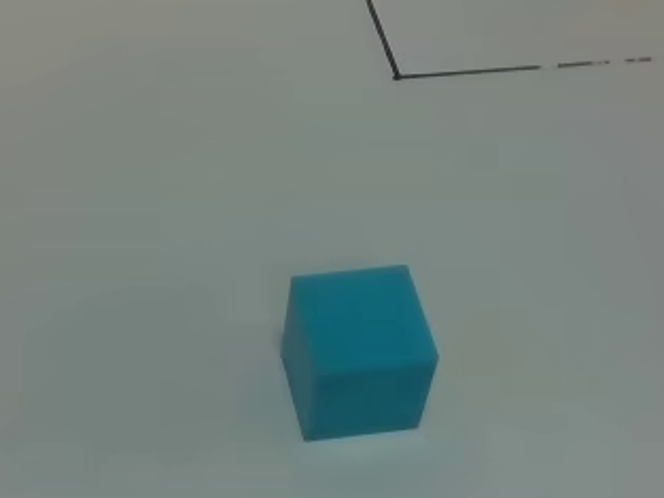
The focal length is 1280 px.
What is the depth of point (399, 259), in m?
0.44
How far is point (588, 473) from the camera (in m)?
0.40
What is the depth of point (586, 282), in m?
0.45
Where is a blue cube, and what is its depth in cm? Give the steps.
Pixel: (359, 350)
Opposite edges: (351, 273), (367, 433)
Size in the image = √((367 - 351)² + (433 - 273)²) = 161 px
True size ≈ 4.9 cm
Distance = focal length · true size / size in the image = 1280 · 4.9 / 161 = 39.0 cm
